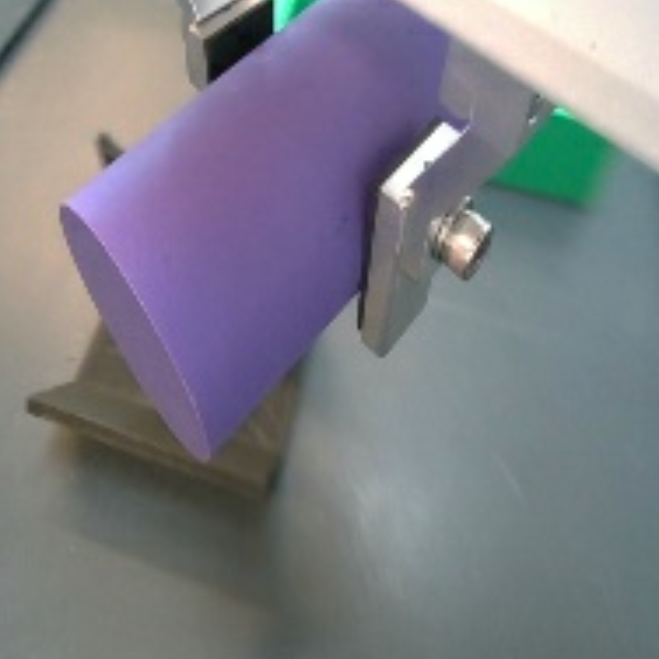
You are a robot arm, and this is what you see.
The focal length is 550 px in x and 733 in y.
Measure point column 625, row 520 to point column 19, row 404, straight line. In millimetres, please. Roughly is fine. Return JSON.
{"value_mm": 322}
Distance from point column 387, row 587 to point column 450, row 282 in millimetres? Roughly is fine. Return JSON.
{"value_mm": 148}
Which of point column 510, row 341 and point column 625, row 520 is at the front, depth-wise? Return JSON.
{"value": "point column 625, row 520"}
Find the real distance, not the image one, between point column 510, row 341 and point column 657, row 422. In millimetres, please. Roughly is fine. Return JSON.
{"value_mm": 82}
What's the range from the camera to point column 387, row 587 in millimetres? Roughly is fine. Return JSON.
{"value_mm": 261}
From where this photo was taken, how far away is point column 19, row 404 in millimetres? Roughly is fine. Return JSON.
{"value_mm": 288}
